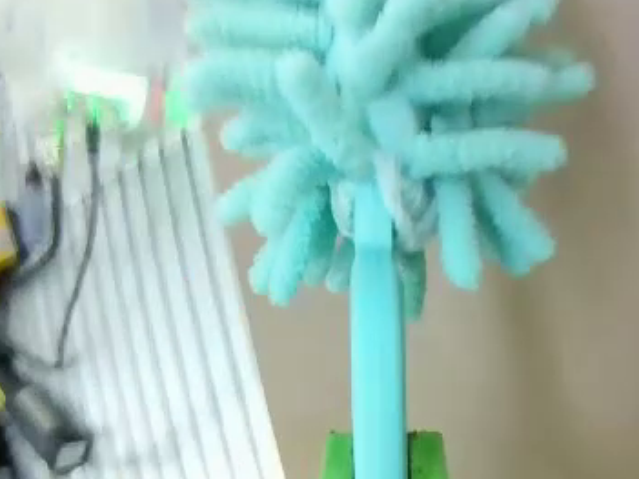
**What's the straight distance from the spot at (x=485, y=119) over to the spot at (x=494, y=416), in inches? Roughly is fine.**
7 inches

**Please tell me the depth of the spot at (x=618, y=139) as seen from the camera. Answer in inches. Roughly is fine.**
9 inches

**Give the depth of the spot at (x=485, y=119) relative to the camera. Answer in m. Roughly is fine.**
0.12 meters

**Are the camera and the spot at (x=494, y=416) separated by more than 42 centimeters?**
no

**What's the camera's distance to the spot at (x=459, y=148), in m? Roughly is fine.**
0.11 meters

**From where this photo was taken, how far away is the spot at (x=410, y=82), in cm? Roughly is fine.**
11 centimeters

